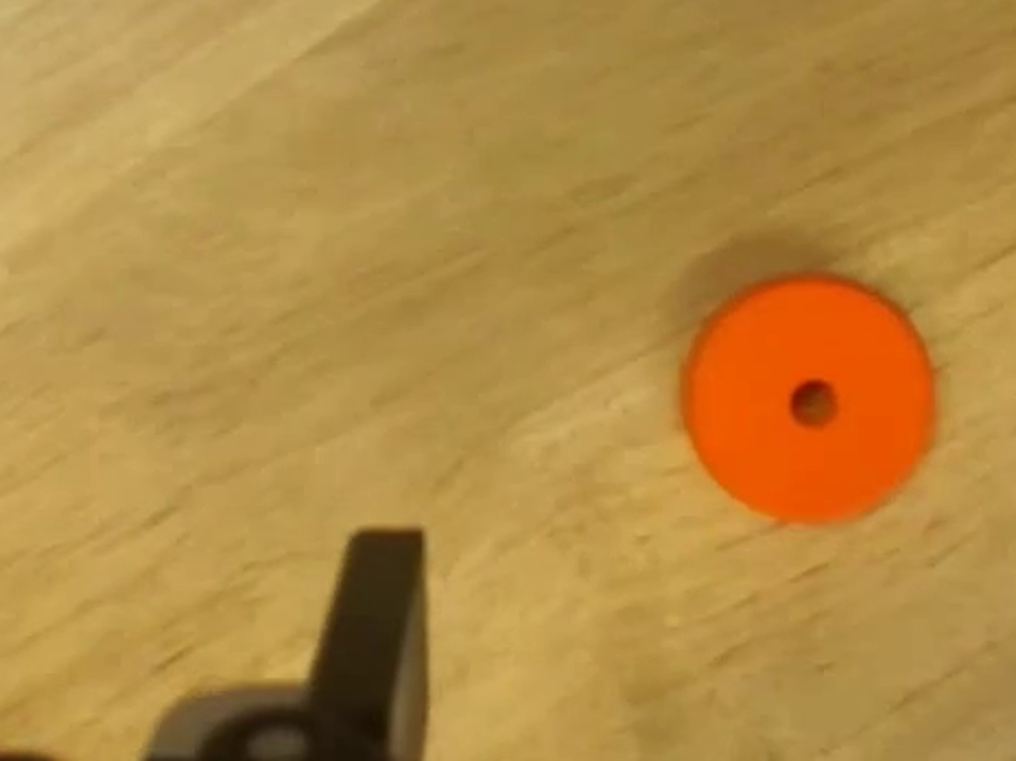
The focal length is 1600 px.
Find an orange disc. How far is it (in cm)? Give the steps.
Pixel: (811, 368)
Opposite edges: (682, 399), (931, 399)
Span in the image = 931 - 682 = 249 px
True span ≈ 3.7 cm
Depth = focal length * true span / span in the image = 1600 * 3.7 / 249 = 23.8 cm
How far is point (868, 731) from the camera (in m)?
0.255
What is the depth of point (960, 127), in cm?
24.1
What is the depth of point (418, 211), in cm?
24.3
